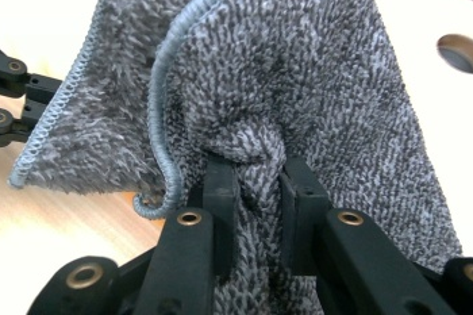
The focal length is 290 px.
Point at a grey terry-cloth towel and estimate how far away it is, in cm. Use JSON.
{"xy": [245, 75], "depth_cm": 8.5}
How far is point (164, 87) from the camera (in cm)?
8.6
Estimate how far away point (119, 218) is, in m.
0.19
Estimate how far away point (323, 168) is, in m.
0.11
